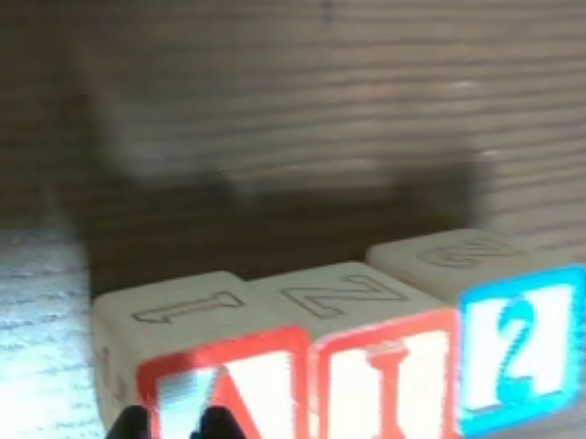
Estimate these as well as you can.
Q: Which is closest to the camera between the point at (213,320) and the point at (341,265)?
A: The point at (213,320)
Q: What depth does the camera see the point at (5,341) at?
A: About 4.6 inches
Q: Which sits further from the lens, the point at (143,360) or the point at (200,59)?
A: The point at (200,59)
Q: Can you tell how far the point at (307,377) is from the camera?
A: About 4.5 inches
Q: Kindly provide the distance between the point at (326,177) and the point at (5,341).
A: About 2.8 inches
Q: How far is the point at (341,265) to the point at (200,59)?
A: About 2.0 inches
